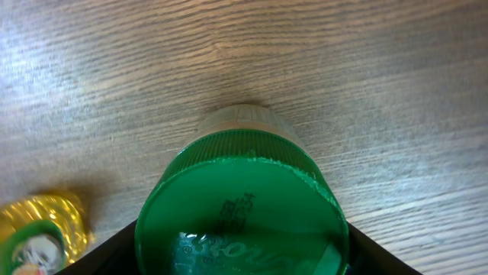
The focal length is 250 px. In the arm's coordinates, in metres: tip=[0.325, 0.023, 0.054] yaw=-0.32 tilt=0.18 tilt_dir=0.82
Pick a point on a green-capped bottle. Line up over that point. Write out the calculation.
Green-capped bottle: at (241, 216)
Where the gripper would land: (240, 228)
Gap right in the image ≈ -0.001 m
Gap up in the image ≈ 0.016 m
Image right, in the arm's axes = (cos(yaw), sin(yaw)) = (cos(-0.32), sin(-0.32)) = (0.949, -0.315)
Image up, in the arm's axes = (-sin(yaw), cos(yaw)) = (0.315, 0.949)
Move = gap right × image right + gap up × image up = -0.001 × (0.949, -0.315) + 0.016 × (0.315, 0.949) = (0.004, 0.015) m
New position = tip + move = (0.325, 0.023) + (0.004, 0.015) = (0.329, 0.038) m
Distance to move = √(0.004² + 0.015²) = 0.016 m
Lined up to begin with (within 0.02 m)? 0.016 < 0.02, so yes
